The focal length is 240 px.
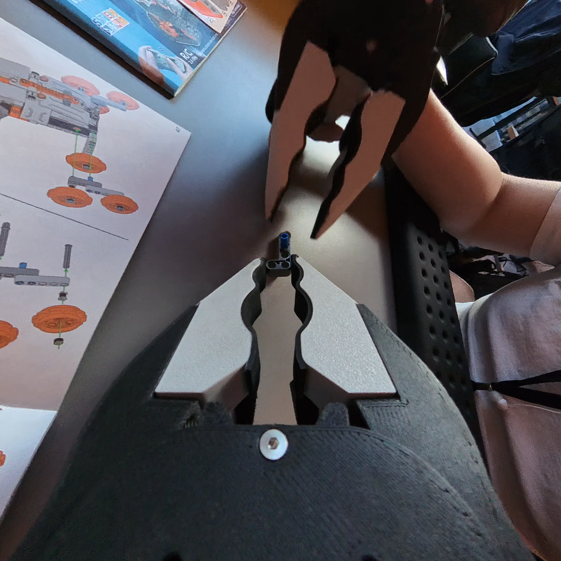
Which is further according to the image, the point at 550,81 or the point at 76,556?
the point at 550,81

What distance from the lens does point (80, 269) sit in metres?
0.114

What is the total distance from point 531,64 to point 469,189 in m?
0.857

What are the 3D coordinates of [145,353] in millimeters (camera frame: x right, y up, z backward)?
(-43, -23, -76)

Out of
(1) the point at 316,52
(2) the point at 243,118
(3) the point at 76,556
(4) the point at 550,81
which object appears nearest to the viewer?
(3) the point at 76,556

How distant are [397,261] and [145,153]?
257 mm

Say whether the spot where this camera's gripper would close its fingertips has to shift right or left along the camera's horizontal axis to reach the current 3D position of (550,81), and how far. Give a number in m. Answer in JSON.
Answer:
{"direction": "right", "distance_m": 0.804}

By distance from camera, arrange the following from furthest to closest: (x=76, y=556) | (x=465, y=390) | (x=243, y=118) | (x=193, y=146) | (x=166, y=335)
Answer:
(x=465, y=390), (x=243, y=118), (x=193, y=146), (x=166, y=335), (x=76, y=556)

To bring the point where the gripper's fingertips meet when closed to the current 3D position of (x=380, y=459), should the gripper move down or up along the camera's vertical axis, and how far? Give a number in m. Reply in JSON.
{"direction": "down", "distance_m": 0.051}

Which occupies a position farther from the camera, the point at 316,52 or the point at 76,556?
the point at 316,52

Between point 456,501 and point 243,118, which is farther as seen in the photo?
point 243,118

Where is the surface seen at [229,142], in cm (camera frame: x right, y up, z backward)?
(-4.2, 11.3, -19.3)

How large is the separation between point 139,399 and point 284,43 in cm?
18.7

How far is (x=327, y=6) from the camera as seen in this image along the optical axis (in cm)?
13.0

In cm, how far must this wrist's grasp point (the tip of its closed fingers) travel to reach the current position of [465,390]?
24.3

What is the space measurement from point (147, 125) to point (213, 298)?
14.0 cm

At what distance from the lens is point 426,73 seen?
0.146 m

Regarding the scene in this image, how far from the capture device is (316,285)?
10.6 cm

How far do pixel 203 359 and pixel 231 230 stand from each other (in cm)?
11.6

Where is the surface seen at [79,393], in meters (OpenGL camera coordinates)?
(-0.089, -0.050, -0.105)

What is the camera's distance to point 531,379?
10.19 inches

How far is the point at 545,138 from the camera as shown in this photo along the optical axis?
129.0cm

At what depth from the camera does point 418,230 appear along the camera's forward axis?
286 mm

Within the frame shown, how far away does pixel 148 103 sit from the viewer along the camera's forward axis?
0.539 ft

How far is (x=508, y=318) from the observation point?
300 mm

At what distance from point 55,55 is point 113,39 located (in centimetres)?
3.8

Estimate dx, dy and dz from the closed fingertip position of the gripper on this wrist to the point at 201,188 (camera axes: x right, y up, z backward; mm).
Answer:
(-56, 51, -15)
